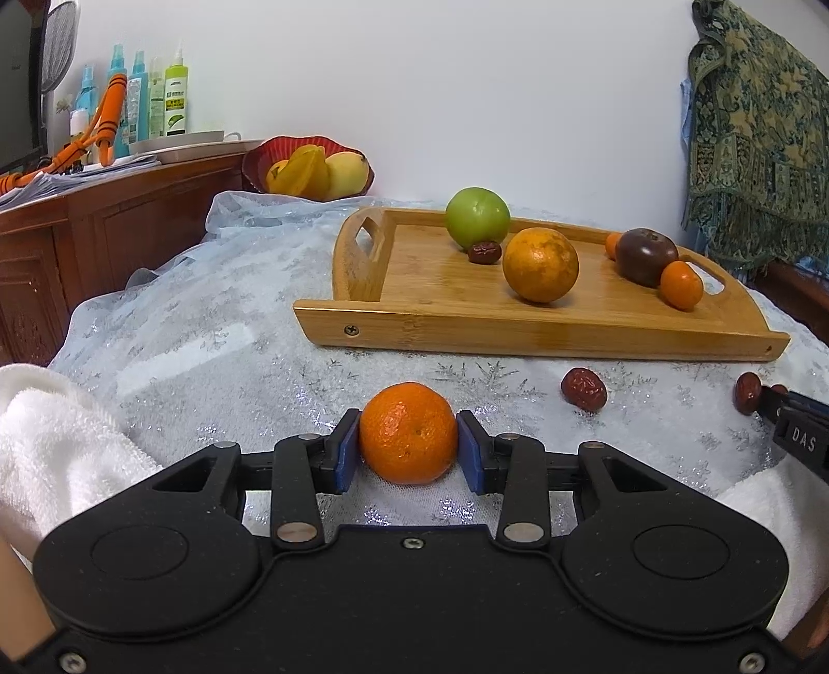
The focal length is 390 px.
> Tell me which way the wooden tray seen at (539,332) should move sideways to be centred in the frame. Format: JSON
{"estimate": "left"}
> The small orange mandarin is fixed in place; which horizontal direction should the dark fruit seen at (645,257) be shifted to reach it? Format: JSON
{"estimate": "left"}
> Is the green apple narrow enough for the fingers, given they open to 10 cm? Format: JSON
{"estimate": true}
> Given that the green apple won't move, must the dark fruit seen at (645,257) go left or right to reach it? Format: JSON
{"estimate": "left"}
